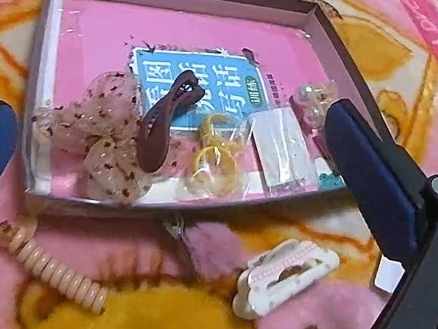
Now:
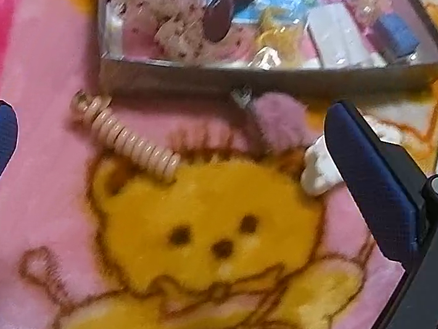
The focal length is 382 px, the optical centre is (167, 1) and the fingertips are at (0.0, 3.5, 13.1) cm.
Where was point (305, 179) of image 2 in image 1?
[236, 303]
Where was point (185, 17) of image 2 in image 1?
[118, 132]
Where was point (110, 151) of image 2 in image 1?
[37, 279]
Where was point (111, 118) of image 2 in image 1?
[37, 250]
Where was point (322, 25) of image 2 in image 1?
[267, 134]
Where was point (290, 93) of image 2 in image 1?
[225, 222]
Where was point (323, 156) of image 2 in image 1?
[254, 287]
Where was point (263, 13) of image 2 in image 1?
[204, 122]
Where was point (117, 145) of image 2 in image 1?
[44, 276]
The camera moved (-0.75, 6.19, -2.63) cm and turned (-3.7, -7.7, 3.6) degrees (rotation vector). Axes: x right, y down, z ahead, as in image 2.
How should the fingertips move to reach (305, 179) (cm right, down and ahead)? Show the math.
Same point in image 1: (236, 303)
Lens distortion: too large to triangulate
Depth ≈ 20.7 cm
Right of the camera ≈ 8.5 cm
Down from the camera ≈ 11.0 cm
From the fingertips = (right, down, depth) - fingertips = (8.5, 11.0, 20.7) - (0.0, 3.5, 13.1) = (8.5, 7.5, 7.6) cm
Would closing now pinch that exact spot? no
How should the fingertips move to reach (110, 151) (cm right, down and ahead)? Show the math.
Same point in image 1: (37, 279)
Lens distortion: too large to triangulate
Depth ≈ 21.3 cm
Right of the camera ≈ -3.4 cm
Down from the camera ≈ 8.9 cm
From the fingertips = (right, down, depth) - fingertips = (-3.4, 8.9, 21.3) - (0.0, 3.5, 13.1) = (-3.4, 5.4, 8.2) cm
Would closing now pinch that exact spot? no
